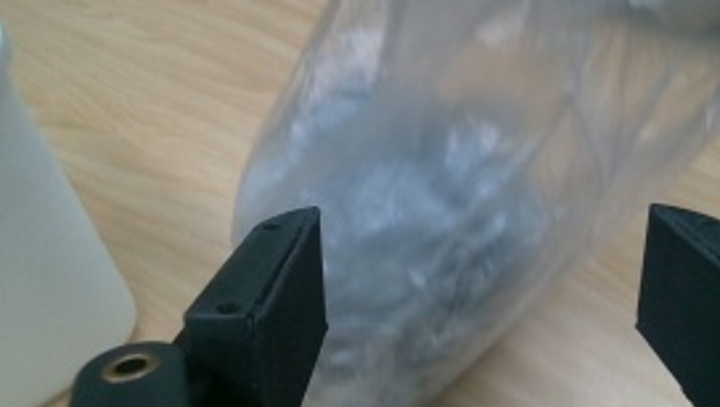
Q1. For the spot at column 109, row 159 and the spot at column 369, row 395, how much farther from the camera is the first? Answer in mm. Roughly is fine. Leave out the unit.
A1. 208

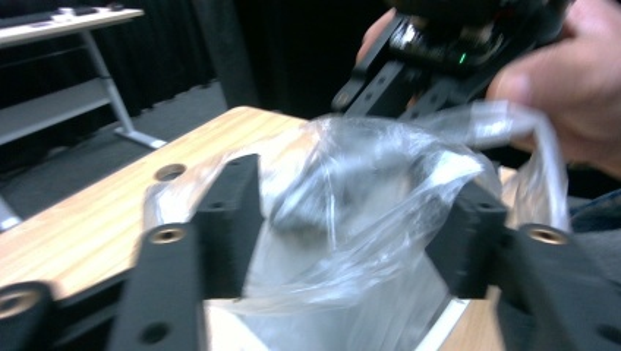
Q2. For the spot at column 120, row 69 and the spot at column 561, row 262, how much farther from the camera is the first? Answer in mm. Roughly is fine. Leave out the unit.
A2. 2007

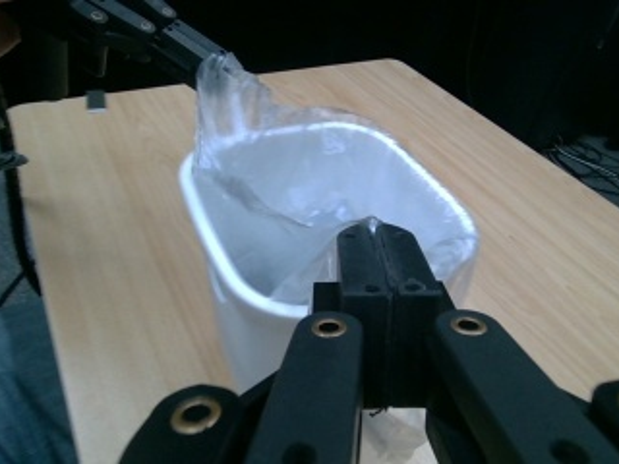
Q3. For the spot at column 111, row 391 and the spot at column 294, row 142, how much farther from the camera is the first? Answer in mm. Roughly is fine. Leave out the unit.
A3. 45

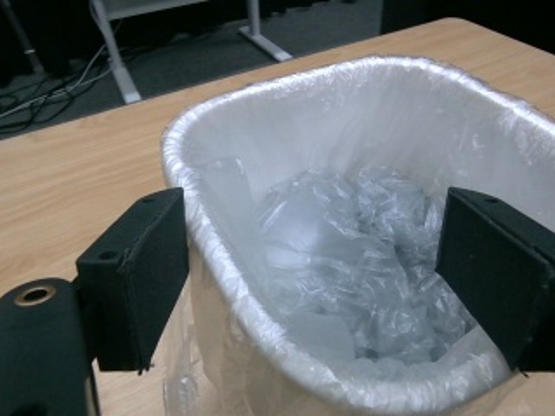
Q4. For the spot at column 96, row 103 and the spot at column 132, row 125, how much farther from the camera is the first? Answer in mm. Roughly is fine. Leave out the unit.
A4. 1298

